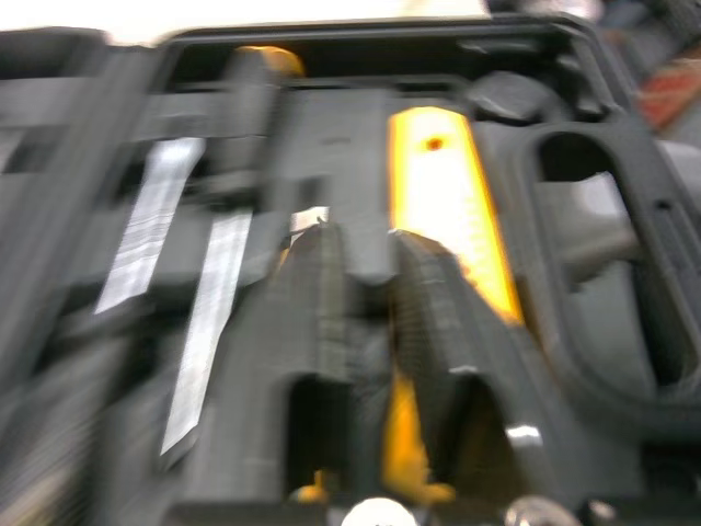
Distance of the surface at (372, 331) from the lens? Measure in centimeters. 9.9 centimeters
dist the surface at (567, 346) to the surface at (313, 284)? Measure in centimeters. 6.3 centimeters
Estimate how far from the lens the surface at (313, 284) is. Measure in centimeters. 7.0 centimeters
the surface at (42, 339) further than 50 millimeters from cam Yes
